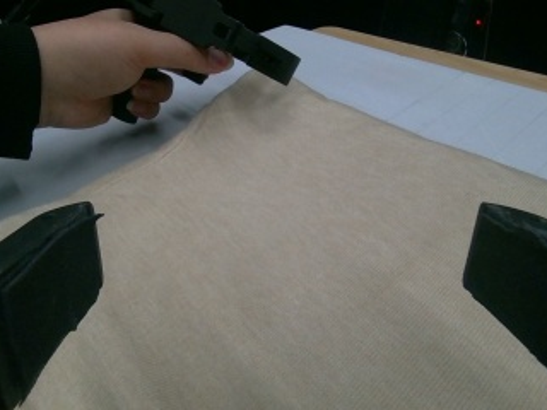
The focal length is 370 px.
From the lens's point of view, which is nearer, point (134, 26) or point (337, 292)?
point (337, 292)

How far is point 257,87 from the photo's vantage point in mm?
314

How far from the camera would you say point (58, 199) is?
259 millimetres

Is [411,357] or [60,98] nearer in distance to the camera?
[411,357]

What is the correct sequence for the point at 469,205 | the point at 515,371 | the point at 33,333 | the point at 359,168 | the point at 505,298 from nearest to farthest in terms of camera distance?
1. the point at 33,333
2. the point at 505,298
3. the point at 515,371
4. the point at 469,205
5. the point at 359,168

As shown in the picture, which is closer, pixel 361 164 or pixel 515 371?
pixel 515 371

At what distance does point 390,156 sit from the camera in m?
0.24

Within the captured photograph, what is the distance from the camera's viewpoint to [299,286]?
18.6cm

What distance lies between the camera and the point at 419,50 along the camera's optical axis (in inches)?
20.70

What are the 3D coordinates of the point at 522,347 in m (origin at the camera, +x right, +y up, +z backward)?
(0.100, -0.057, -0.155)

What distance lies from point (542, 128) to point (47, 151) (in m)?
0.42

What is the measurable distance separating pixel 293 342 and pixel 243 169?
0.13m

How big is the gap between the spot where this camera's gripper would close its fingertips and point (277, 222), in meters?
0.11

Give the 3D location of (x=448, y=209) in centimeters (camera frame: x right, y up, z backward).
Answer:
(9.2, -0.2, -20.2)

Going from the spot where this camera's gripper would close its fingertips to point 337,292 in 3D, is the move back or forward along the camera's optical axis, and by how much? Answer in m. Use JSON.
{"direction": "forward", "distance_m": 0.068}

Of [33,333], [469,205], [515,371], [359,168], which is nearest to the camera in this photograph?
[33,333]

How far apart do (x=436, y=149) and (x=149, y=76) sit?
0.21m

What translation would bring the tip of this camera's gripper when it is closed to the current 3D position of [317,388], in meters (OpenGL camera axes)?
(0.015, -0.067, -0.037)

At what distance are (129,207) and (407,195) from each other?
16.8 cm

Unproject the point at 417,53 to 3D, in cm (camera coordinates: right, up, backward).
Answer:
(19.4, 20.4, -51.1)

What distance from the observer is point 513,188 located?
202mm

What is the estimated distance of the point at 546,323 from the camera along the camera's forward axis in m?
0.08

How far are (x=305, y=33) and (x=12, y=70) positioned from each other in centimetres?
41.3

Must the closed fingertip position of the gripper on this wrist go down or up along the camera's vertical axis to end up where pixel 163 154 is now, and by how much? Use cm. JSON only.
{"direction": "up", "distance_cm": 4.3}

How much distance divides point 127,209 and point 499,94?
36.0cm

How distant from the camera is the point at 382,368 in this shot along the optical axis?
0.15 meters

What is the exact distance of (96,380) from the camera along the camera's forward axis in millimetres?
158
